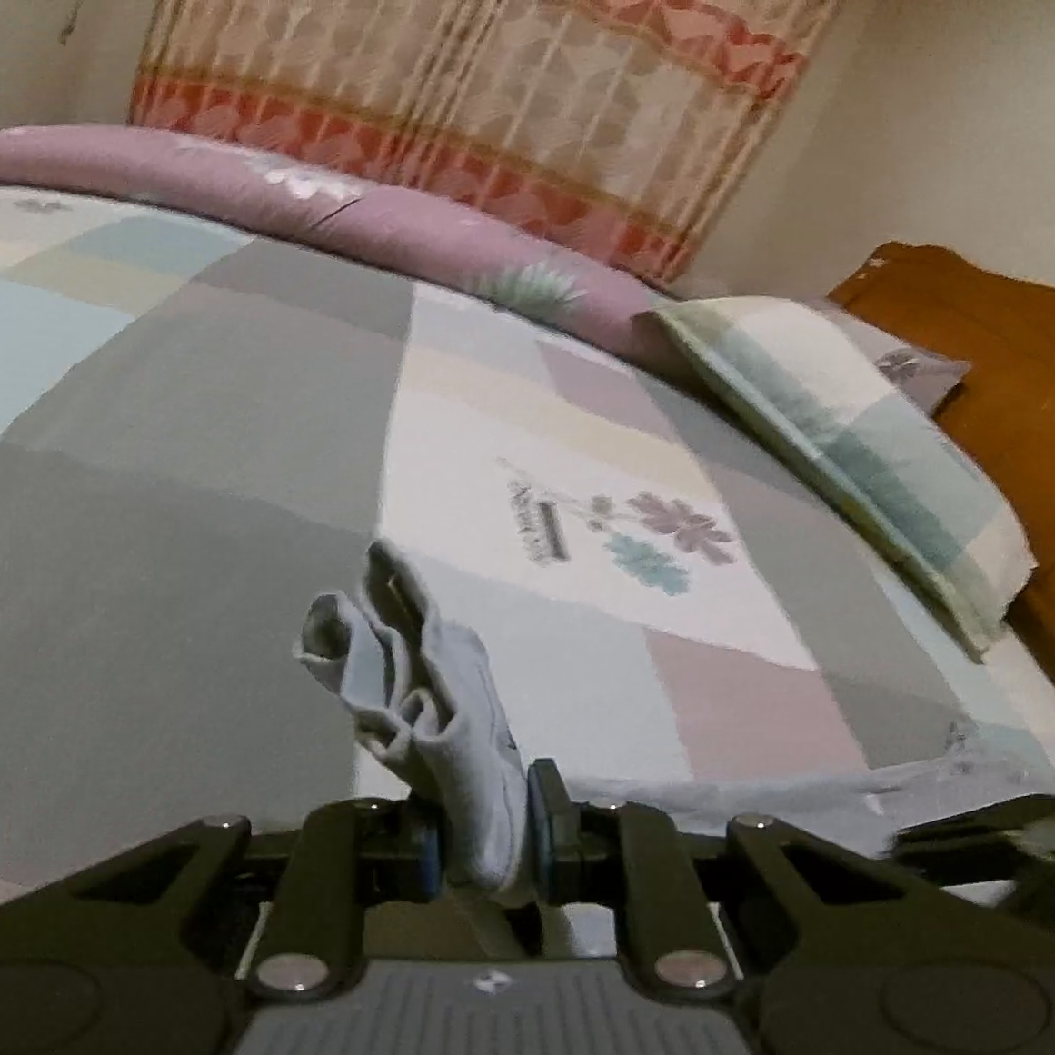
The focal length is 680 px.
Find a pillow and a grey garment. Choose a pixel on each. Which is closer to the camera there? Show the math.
Pillow: pixel (779, 363), depth ≈ 88.4 cm
Grey garment: pixel (410, 674), depth ≈ 11.7 cm
Comparison: 11.7 < 88.4
Closer: grey garment
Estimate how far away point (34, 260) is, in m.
0.501
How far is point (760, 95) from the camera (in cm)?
188.4
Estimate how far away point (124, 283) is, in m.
0.526
